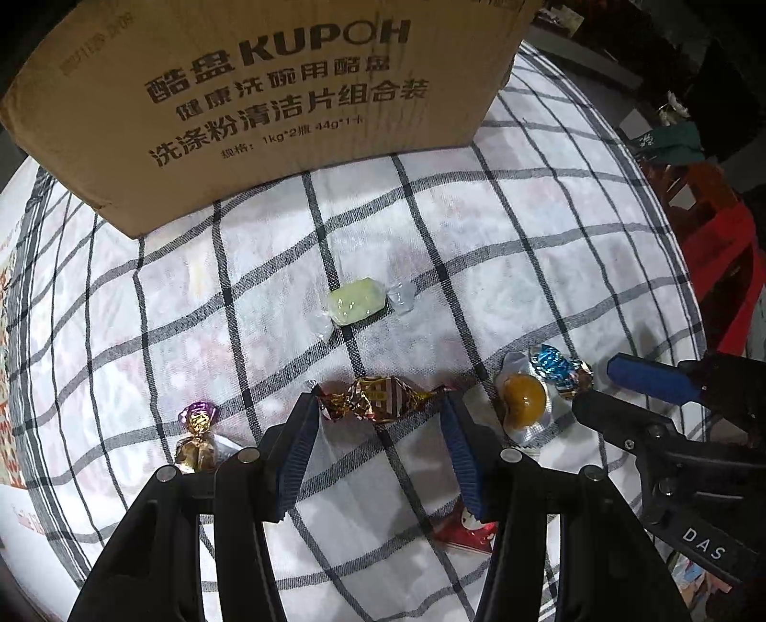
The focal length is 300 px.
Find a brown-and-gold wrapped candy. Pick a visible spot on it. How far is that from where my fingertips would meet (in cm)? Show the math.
Where the fingertips would meet: pixel (379, 402), depth ≈ 13.1 cm
Brown-and-gold wrapped candy: pixel (383, 400), depth ≈ 12.1 cm
Forward = object depth - fingertip depth = 12.1 - 13.1 = -1.0 cm
Right of the fingertips ≈ 0.2 cm
Down from the fingertips ≈ -0.3 cm
Straight-line distance = √(forward² + right² + down²) = √((-1.0)² + 0.2² + (-0.3)²) = 1.1 cm
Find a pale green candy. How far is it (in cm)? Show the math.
Pixel: (357, 302)
Edges: (327, 313), (385, 289)
Span in pixels = √((385 - 327)² + (313 - 289)²) = 63 px
True span ≈ 2.9 cm
Distance = focal length × true span / span in pixels = 300 × 2.9 / 63 = 13.8 cm
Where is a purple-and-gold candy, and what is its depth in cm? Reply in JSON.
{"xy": [197, 431], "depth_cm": 12.0}
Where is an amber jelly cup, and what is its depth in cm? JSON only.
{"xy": [524, 400], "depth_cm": 12.9}
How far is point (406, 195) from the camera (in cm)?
15.7
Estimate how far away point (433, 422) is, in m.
0.136
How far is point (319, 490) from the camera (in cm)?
12.6
